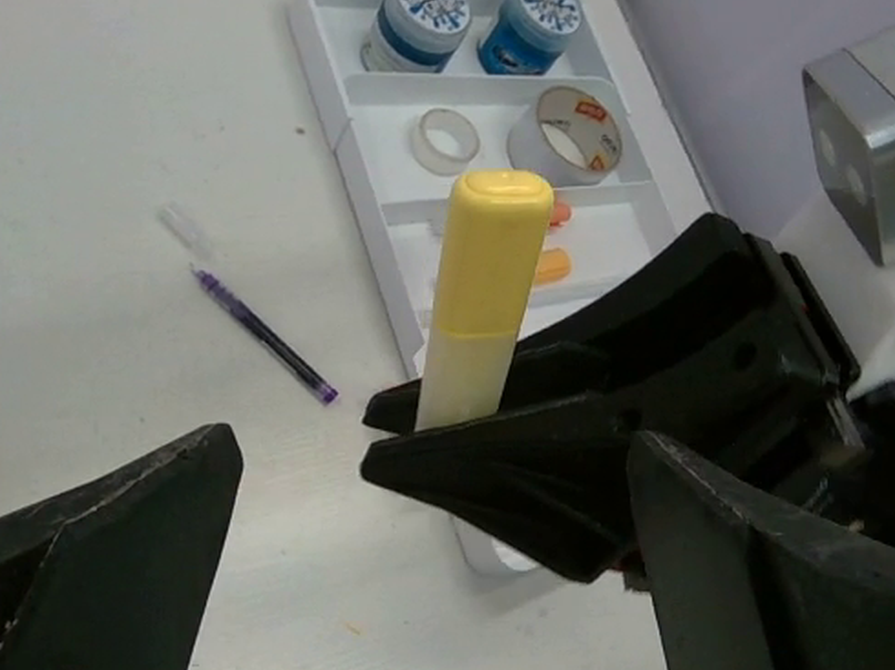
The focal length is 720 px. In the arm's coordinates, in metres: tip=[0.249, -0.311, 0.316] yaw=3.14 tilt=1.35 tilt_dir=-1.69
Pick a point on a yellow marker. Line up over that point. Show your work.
Yellow marker: pixel (499, 207)
Spot straight below the gripper: (196, 596)
Error right in the picture ≈ 0.006 m
Error up in the picture ≈ 0.049 m
Picture right, in the arm's axes = (cos(yaw), sin(yaw)) = (cos(3.14), sin(3.14)) = (-1.000, 0.002)
Picture up, in the arm's axes = (-sin(yaw), cos(yaw)) = (-0.002, -1.000)
Move = error right × picture right + error up × picture up = 0.006 × (-1.000, 0.002) + 0.049 × (-0.002, -1.000) = (-0.006, -0.049) m
Target = tip + move = (0.249, -0.311) + (-0.006, -0.049) = (0.243, -0.360) m
Distance to move = √((-0.006)² + (-0.049)²) = 0.049 m
Lined up to begin with (within 0.02 m)? 0.049 ≥ 0.02, so no
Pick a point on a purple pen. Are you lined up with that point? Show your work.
Purple pen: pixel (207, 280)
Spot straight below the gripper: (196, 596)
Error right in the picture ≈ -0.024 m
Error up in the picture ≈ 0.188 m
Picture right, in the arm's axes = (cos(yaw), sin(yaw)) = (cos(3.14), sin(3.14)) = (-1.000, 0.002)
Picture up, in the arm's axes = (-sin(yaw), cos(yaw)) = (-0.002, -1.000)
Move = error right × picture right + error up × picture up = -0.024 × (-1.000, 0.002) + 0.188 × (-0.002, -1.000) = (0.024, -0.188) m
Target = tip + move = (0.249, -0.311) + (0.024, -0.188) = (0.273, -0.499) m
Distance to move = √(0.024² + (-0.188)²) = 0.190 m
Lined up (within 0.02 m)? 0.190 ≥ 0.02, so no
